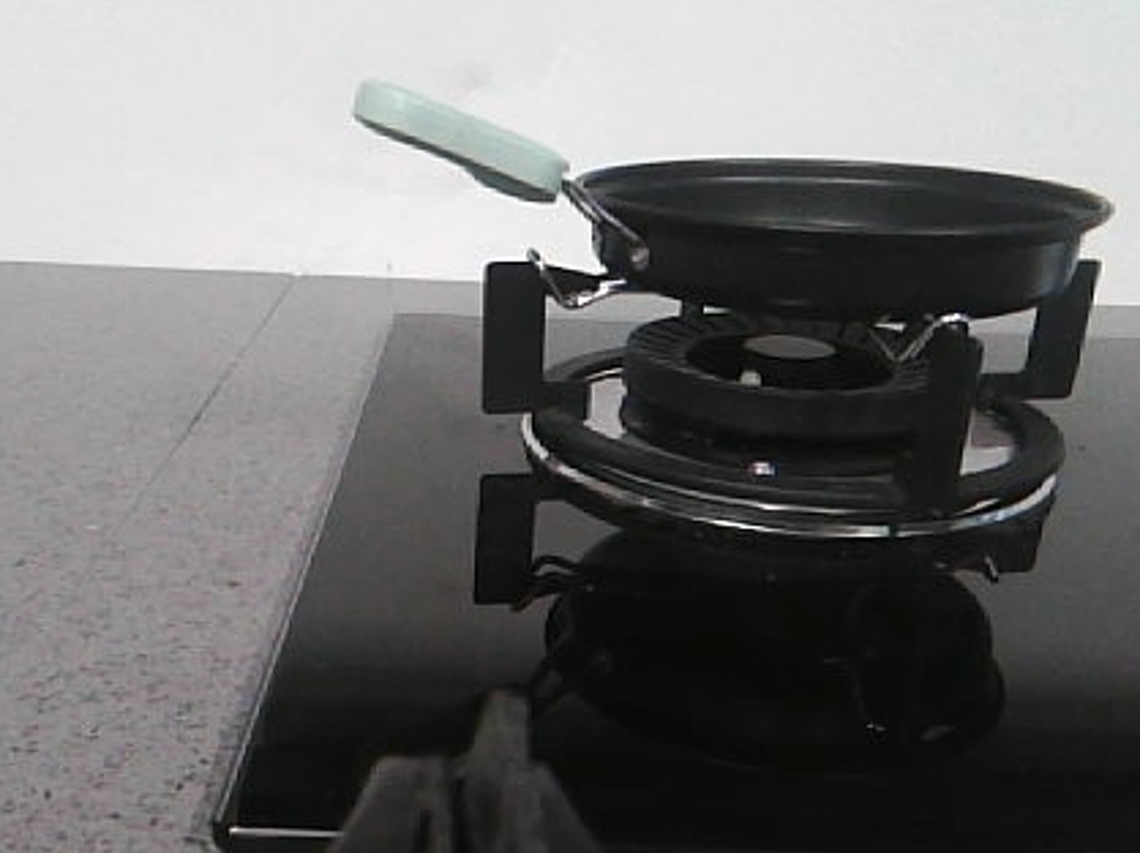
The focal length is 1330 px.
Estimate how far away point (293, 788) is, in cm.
26.6
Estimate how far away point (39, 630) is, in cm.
33.1
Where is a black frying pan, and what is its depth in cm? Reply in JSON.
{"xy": [830, 238], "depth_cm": 35.6}
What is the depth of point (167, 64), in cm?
67.6
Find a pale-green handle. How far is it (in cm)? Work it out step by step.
Location: (508, 162)
Edges: (354, 97), (561, 184)
Span in the image = √((561 - 354)² + (184 - 97)²) = 225 px
Actual span ≈ 6.3 cm
Distance from the camera = focal length · actual span / span in the image = 1330 · 6.3 / 225 = 37.2 cm
